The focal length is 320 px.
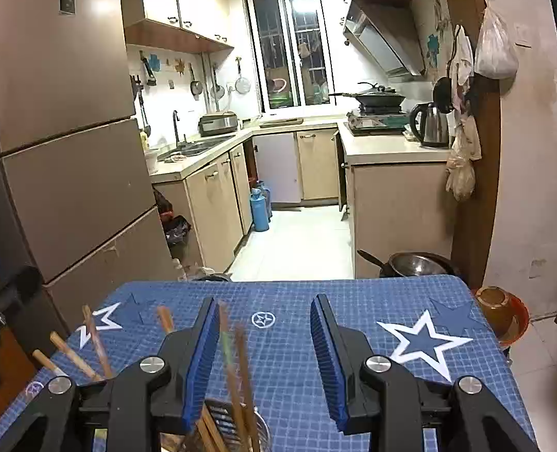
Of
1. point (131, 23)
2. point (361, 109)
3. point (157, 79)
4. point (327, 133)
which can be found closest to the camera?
point (131, 23)

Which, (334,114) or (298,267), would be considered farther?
(334,114)

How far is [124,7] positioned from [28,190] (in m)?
1.394

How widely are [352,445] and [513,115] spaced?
1.182 metres

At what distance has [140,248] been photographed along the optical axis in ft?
3.418

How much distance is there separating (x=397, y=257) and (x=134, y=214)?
117.5 cm

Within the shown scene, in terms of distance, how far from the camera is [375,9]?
5.003 feet

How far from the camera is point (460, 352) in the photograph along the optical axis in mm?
394

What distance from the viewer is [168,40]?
1.987 meters

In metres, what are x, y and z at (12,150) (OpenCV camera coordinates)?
(-0.634, -0.181, 0.544)

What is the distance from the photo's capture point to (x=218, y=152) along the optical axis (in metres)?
2.003

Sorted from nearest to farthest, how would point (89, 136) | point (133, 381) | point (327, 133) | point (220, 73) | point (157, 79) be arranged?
1. point (133, 381)
2. point (89, 136)
3. point (157, 79)
4. point (327, 133)
5. point (220, 73)

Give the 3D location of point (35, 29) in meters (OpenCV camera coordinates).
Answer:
(-0.636, -0.523, 0.529)

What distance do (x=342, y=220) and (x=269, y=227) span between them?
2.065 feet

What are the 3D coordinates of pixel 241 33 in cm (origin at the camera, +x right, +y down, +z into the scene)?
(-36.1, -198.5, 281.7)

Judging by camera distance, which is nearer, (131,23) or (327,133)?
(131,23)

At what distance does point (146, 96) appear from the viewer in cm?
207.0

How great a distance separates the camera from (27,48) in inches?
20.55

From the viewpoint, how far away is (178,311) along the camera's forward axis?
59.3cm

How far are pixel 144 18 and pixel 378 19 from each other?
135.8 centimetres

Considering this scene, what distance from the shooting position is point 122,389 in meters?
0.064

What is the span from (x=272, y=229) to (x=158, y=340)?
221.8 centimetres

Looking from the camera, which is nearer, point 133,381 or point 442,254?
point 133,381
